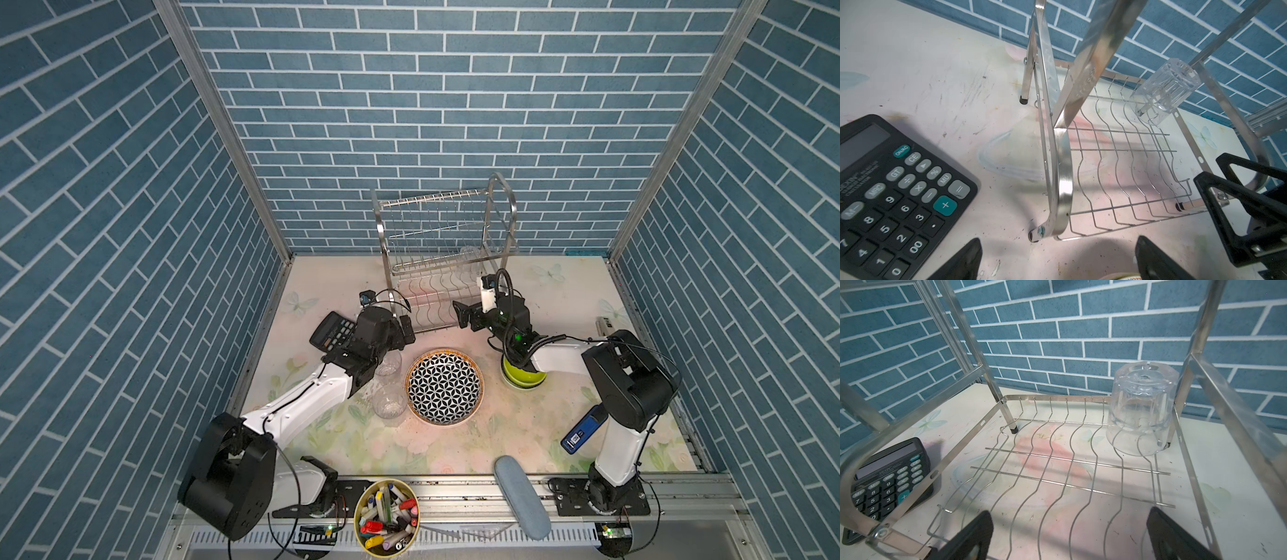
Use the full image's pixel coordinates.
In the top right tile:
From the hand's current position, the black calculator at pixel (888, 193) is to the left.
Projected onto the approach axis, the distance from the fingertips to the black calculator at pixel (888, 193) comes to 75 mm.
